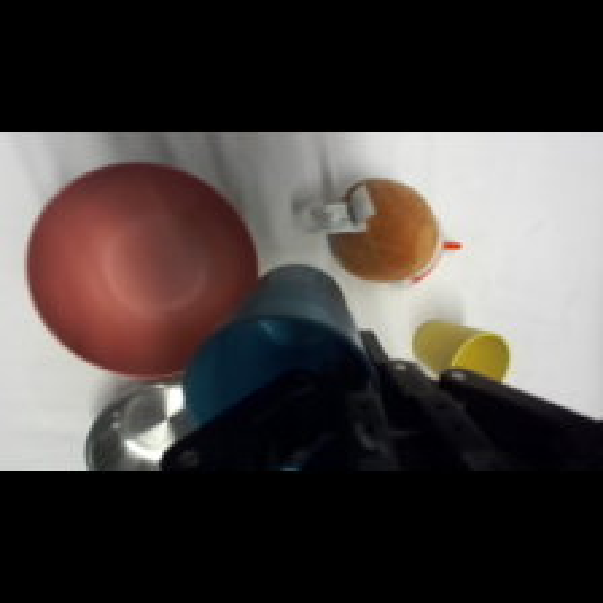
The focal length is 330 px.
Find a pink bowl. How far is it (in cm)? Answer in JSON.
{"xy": [130, 267], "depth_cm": 31.0}
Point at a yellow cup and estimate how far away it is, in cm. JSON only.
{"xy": [437, 345], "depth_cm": 37.7}
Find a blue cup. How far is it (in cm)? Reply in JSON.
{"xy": [297, 316], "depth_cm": 11.1}
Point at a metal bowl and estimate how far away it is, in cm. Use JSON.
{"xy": [135, 429], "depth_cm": 35.1}
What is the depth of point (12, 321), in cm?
29.9
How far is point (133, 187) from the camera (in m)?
0.269
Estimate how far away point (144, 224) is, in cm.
30.4
